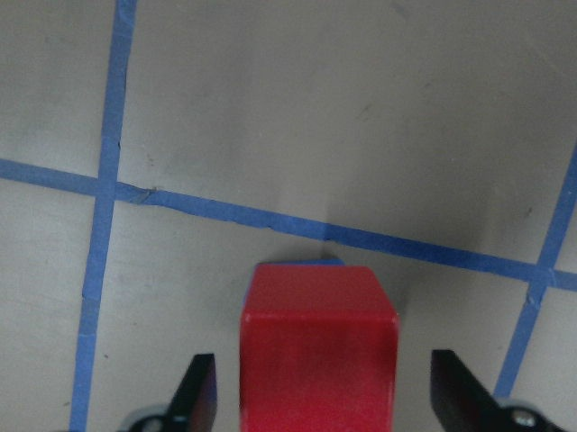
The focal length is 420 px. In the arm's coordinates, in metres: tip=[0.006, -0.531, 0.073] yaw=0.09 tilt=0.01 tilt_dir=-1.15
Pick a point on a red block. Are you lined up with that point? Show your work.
Red block: pixel (319, 324)
Going straight down, the gripper lands at: (321, 366)
Gap right in the image ≈ -0.002 m
Gap up in the image ≈ 0.029 m
Image right, in the arm's axes = (cos(yaw), sin(yaw)) = (cos(0.09), sin(0.09)) = (0.996, 0.090)
Image up, in the arm's axes = (-sin(yaw), cos(yaw)) = (-0.090, 0.996)
Move = gap right · image right + gap up · image up = -0.002 · (0.996, 0.090) + 0.029 · (-0.090, 0.996) = (-0.005, 0.029) m
Goal = tip + move = (0.006, -0.531) + (-0.005, 0.029) = (0.001, -0.502) m
Length of the move = √((-0.005)² + 0.029²) = 0.029 m
Lined up (within 0.02 m)? 0.029 ≥ 0.02, so no
